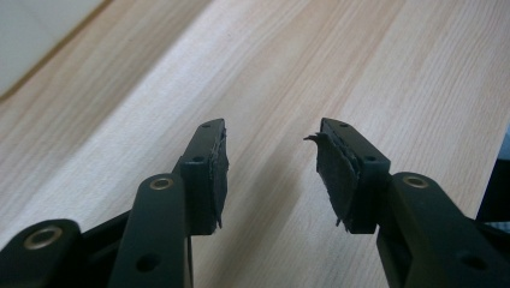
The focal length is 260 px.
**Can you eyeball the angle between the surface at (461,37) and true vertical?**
90°

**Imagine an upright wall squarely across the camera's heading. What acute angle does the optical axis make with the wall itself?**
16°

